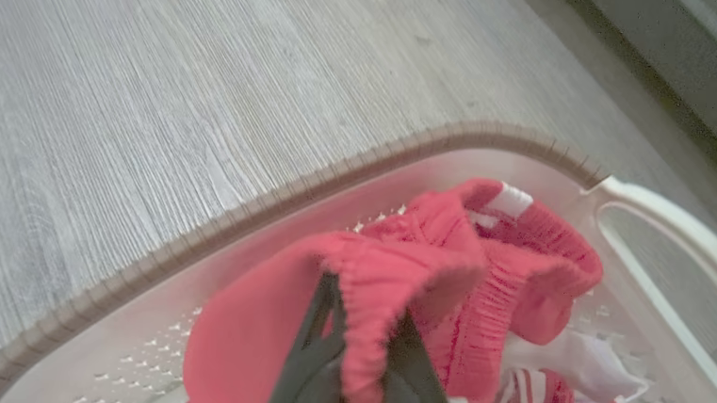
<question>the depth at the spot at (64,337)? Use cm.</question>
<answer>roughly 16.9 centimeters</answer>
<question>How far into the scene is the basket @ (147,265), counting from the camera? Use cm.</question>
<answer>roughly 17.8 centimeters</answer>
<question>Which is closer to where the photo was taken from, the spot at (527,170) or the spot at (85,12)?</question>
<answer>the spot at (527,170)</answer>
<question>Depth reading at the spot at (177,11)? Use cm.</question>
<answer>roughly 42.1 centimeters</answer>
<question>Please determine how far apart the basket @ (147,265) and the spot at (177,11) are. Use cm.</question>
<answer>roughly 32.2 centimeters</answer>
<question>What depth does the camera see the spot at (435,120) at? Use cm.</question>
<answer>roughly 39.3 centimeters</answer>
